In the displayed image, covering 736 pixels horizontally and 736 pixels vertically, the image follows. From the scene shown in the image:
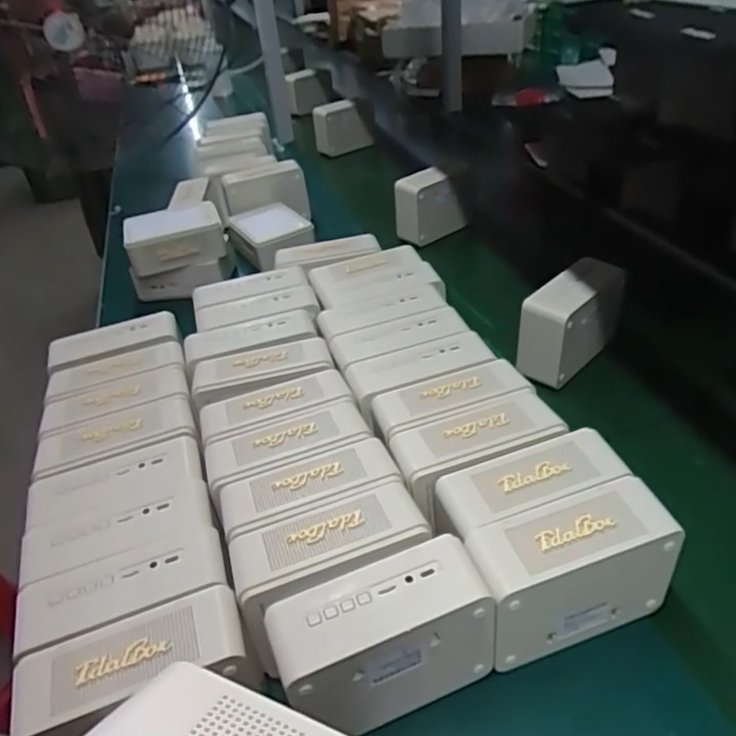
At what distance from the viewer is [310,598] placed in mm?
395

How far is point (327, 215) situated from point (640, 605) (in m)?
1.059

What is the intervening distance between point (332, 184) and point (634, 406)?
0.897 metres

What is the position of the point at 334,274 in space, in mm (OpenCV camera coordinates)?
(-40, -111, 741)

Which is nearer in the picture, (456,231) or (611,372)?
(611,372)

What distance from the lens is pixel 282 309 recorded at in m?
0.689

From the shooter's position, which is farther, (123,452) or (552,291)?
(552,291)

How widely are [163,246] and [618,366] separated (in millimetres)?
620

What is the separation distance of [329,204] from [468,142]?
0.456 meters

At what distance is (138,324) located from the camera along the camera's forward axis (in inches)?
27.12

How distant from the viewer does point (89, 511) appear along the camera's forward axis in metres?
0.477

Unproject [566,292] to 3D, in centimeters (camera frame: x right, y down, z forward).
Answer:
(21.8, -8.3, 68.5)

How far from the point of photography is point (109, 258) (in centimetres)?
132.2

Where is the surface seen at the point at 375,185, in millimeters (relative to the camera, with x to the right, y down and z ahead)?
(17, -400, 1371)

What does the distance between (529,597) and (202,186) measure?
86.7cm

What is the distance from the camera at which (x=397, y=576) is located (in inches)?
15.89

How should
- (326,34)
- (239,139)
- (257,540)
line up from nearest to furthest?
1. (257,540)
2. (239,139)
3. (326,34)

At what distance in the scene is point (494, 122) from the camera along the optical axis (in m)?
1.499

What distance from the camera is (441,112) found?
1582 mm

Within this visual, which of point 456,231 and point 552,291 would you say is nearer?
point 552,291

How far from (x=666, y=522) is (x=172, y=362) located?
0.469 m

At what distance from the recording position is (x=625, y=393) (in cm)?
69.5

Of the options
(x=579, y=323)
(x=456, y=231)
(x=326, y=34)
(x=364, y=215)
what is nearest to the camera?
(x=579, y=323)
